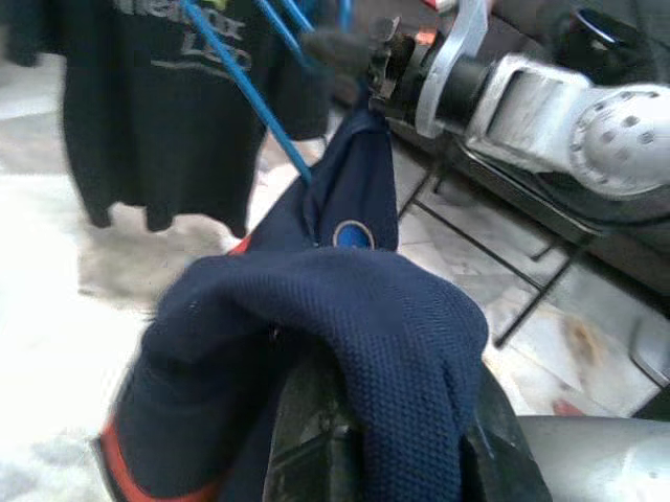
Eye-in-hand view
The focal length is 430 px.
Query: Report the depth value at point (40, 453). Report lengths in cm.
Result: 70.8 centimeters
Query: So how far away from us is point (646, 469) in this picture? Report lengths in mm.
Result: 230 millimeters
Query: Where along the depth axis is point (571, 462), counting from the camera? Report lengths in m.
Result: 0.246 meters
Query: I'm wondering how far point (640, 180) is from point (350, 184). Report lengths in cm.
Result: 16.0 centimeters
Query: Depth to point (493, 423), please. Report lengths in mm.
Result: 61 millimeters
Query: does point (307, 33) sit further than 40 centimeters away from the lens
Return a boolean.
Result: false
